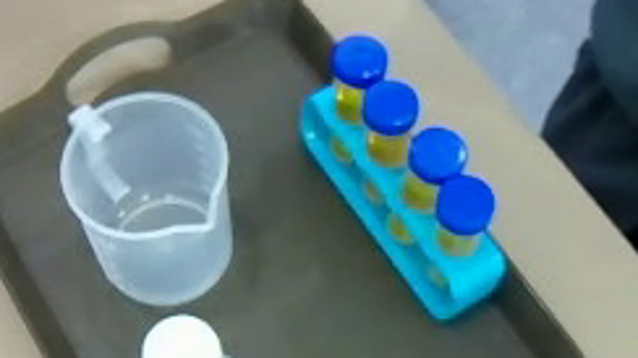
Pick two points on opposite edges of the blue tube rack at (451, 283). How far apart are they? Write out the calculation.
Actual span ≈ 17.7 cm
Edge pixels: (320, 88), (480, 302)
Span in pixels = √((480 − 320)² + (302 − 88)²) = 267 px
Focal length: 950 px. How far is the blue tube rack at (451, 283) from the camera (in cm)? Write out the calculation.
Distance = focal length × actual span ÷ span in pixels = 950 × 17.7 ÷ 267 = 63.0 cm
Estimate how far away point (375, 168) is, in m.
0.60
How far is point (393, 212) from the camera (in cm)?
60.0
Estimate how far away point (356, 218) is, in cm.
64.4
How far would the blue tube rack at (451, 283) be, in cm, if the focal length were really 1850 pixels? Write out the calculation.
Distance = focal length × actual span ÷ span in pixels = 1850 × 17.7 ÷ 267 = 122.6 cm
